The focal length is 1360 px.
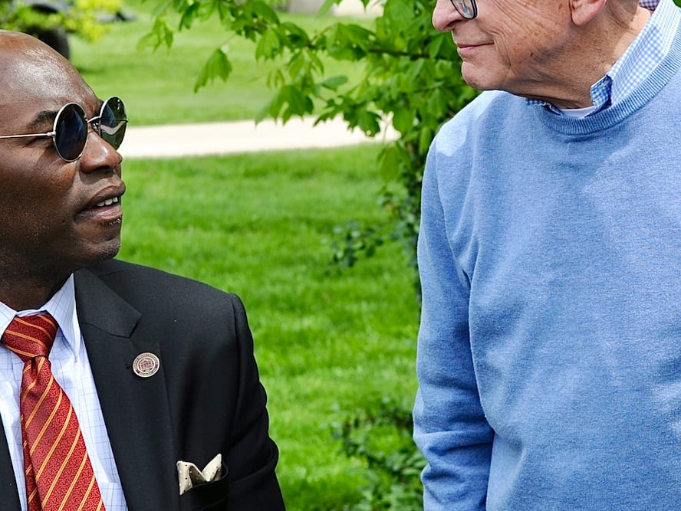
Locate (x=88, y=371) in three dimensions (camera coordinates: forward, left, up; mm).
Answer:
(2496, 462, -212)

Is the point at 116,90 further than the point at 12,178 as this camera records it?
Yes

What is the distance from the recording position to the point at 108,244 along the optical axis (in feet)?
7.93

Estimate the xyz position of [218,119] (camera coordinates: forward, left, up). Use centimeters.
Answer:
(1343, 121, 135)

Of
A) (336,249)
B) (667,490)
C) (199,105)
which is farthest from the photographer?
(199,105)

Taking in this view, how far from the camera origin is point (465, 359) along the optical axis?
8.41ft

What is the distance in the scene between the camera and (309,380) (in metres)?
6.33

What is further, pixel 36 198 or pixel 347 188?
pixel 347 188

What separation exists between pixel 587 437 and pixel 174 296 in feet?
2.79

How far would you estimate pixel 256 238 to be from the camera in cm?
871

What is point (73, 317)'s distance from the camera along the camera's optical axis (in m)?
2.54

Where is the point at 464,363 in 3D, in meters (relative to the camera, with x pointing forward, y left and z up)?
(2.56, -0.23, -0.20)

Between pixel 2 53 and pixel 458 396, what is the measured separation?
1.04m

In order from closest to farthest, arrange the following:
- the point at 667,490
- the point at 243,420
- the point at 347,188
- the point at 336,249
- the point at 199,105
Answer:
1. the point at 667,490
2. the point at 243,420
3. the point at 336,249
4. the point at 347,188
5. the point at 199,105

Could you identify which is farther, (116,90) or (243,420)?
(116,90)

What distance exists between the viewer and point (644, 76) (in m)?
2.21

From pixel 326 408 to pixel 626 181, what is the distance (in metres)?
3.91

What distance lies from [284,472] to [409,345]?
1439mm

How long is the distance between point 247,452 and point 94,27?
483 inches

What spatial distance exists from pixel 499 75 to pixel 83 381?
0.93 m

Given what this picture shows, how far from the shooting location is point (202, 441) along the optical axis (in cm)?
250

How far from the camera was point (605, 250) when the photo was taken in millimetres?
2212

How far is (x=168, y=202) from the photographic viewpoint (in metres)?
9.68
